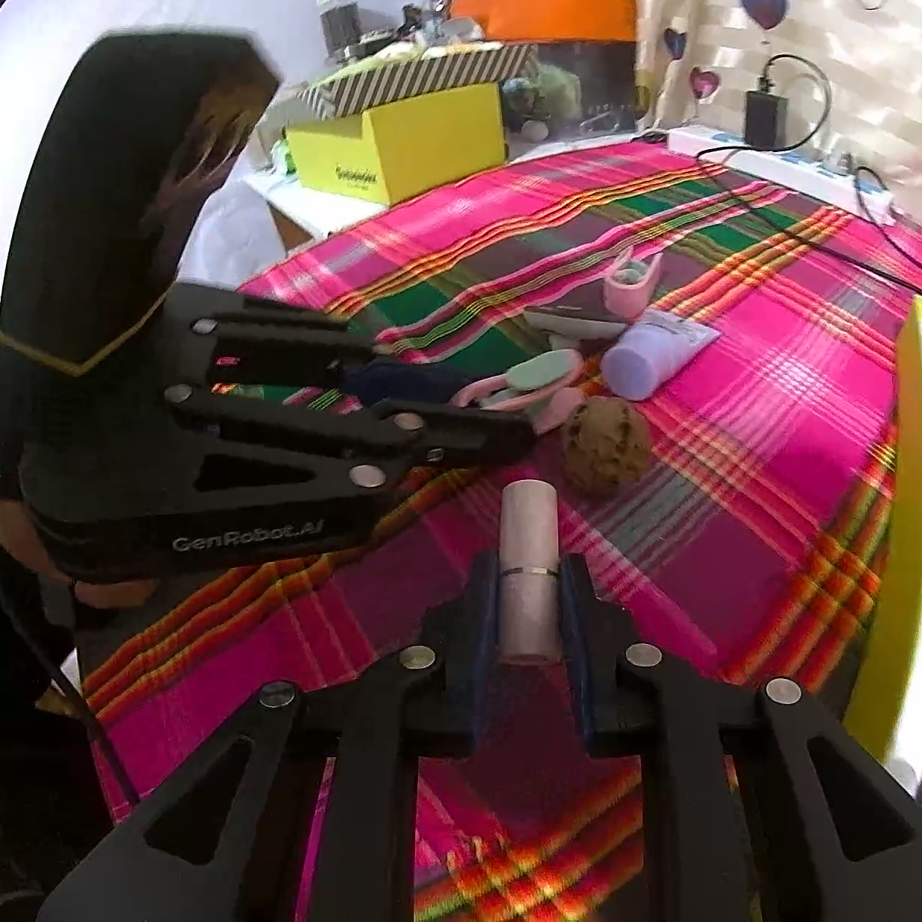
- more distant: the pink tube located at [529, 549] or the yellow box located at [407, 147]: the yellow box
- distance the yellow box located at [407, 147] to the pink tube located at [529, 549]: 37.9 centimeters
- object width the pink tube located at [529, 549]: 1.5 centimeters
